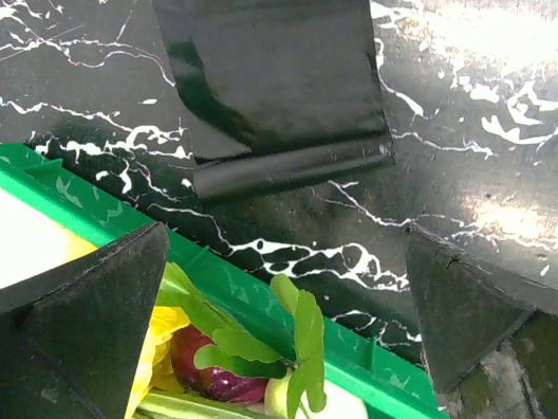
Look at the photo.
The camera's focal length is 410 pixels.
| the trash bag at (261, 5) left-right relation to gripper | left |
| TCP to the trash bag at (261, 5) along tool axis | 6.1 inches |
| side shift to align with the yellow-white vegetable at (3, 241) | left: 6.6 inches |
| end effector approach offset of the yellow-white vegetable at (3, 241) | 1.9 inches |
